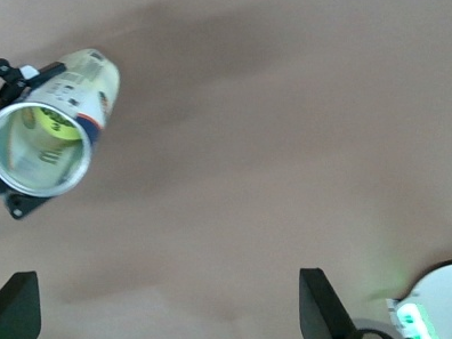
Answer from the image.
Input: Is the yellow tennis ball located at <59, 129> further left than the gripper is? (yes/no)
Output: Yes.
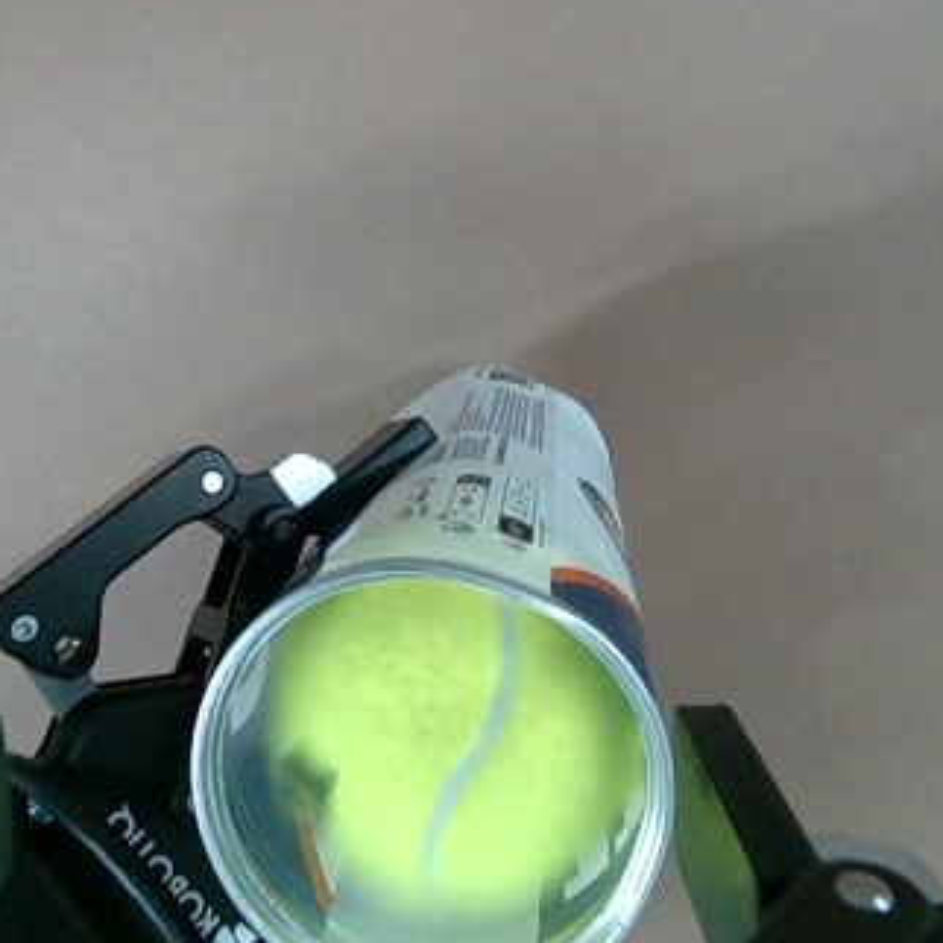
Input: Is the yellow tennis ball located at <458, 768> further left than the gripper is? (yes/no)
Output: No.
